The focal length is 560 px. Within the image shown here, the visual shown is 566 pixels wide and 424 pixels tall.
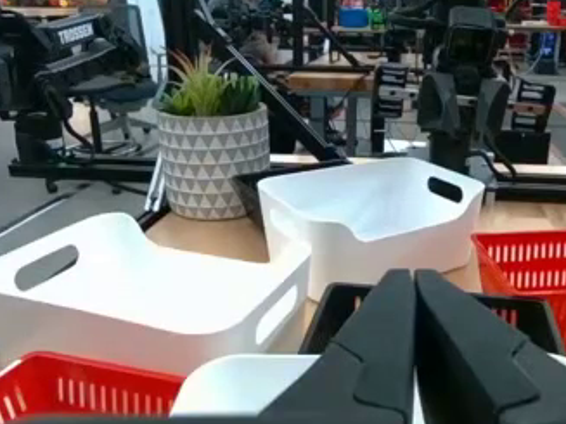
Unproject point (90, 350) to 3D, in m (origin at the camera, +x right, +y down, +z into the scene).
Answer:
(-0.115, 0.085, 0.365)

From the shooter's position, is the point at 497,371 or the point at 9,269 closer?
the point at 497,371

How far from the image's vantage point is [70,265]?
0.467 metres

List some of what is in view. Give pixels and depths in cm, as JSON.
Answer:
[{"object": "potted plant", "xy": [212, 137], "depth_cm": 65.2}]

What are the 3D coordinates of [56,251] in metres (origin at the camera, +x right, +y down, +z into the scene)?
(-0.164, 0.029, 0.443)

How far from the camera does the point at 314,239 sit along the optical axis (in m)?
0.466

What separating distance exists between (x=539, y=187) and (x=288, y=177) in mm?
361

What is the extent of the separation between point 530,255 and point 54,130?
0.638 m

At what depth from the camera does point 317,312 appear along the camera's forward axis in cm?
37.7

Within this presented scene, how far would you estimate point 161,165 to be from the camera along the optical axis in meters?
0.706

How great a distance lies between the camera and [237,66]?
2.420 ft

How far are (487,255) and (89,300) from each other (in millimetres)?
313

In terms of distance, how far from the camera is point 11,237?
240.2 centimetres

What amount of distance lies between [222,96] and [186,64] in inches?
2.67

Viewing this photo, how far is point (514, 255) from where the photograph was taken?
482 mm

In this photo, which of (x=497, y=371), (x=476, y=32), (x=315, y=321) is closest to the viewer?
(x=497, y=371)

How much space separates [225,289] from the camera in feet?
1.461

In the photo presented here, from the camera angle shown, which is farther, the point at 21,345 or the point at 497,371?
the point at 21,345
